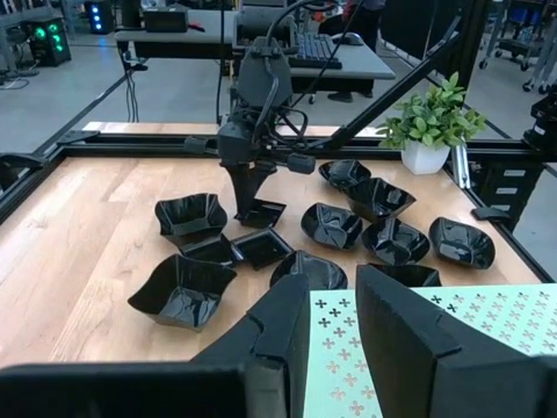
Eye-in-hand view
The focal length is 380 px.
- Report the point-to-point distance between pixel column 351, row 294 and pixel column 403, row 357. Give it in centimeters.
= 19.3
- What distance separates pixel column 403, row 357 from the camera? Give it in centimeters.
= 6.9
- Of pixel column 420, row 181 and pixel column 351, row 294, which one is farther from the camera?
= pixel column 420, row 181
